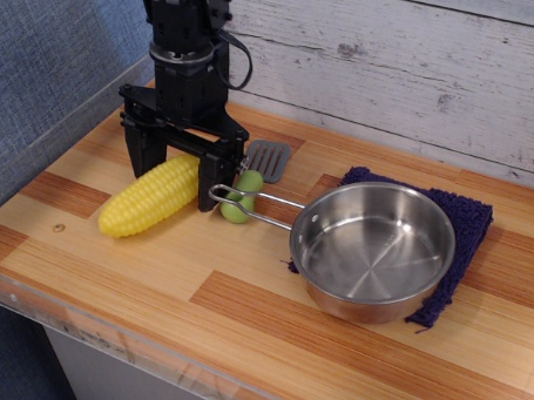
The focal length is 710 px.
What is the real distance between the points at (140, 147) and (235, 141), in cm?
8.3
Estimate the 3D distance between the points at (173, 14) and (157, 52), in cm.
2.6
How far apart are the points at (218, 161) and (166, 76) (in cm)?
6.2
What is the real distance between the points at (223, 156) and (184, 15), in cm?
9.1
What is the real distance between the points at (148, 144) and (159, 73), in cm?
7.1
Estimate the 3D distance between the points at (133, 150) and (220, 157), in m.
0.077
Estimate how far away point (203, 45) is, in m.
0.442
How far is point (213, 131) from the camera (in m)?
0.459
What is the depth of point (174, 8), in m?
0.417
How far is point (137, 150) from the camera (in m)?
0.500
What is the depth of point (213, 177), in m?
0.473
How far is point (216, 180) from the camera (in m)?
0.473
